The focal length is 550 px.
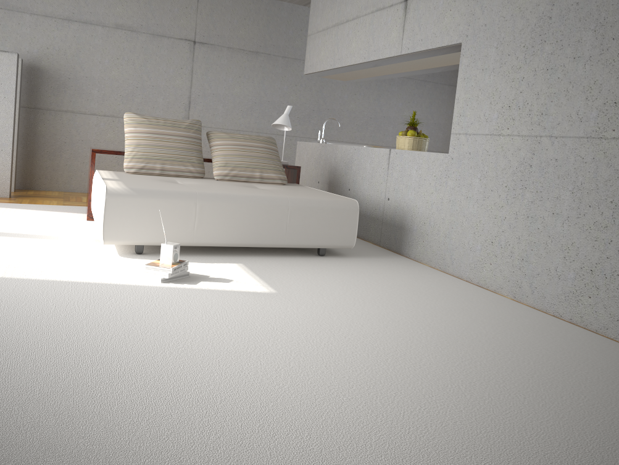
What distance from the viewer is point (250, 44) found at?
8.14 meters

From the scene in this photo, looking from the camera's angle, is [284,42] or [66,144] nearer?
[66,144]

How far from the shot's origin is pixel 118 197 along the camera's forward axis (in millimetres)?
3999

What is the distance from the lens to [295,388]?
2.21 meters

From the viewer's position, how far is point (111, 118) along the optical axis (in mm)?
7558

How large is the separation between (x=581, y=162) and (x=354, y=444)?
256cm

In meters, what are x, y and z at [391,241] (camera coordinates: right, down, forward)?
(0.82, 0.09, 5.49)

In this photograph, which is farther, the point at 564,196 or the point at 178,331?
the point at 564,196

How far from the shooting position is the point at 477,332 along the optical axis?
124 inches

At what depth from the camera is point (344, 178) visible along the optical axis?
6.43 metres

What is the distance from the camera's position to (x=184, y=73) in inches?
308

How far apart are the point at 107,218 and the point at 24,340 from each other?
1.71 metres

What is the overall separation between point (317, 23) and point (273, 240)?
157 inches

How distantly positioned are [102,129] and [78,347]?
5.82 m

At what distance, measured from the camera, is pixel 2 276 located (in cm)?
329

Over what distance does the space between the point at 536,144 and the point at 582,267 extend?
0.92 m

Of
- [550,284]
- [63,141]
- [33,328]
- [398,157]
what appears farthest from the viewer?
[63,141]

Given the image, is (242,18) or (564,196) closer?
(564,196)

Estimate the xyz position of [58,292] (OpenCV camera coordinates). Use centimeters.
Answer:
(-141, 33, 310)

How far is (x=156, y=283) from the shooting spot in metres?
3.49

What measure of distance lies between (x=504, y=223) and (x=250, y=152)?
108 inches

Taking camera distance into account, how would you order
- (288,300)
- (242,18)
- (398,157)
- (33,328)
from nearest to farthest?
(33,328) < (288,300) < (398,157) < (242,18)

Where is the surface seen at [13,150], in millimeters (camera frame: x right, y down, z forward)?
(-3530, -971, 6451)
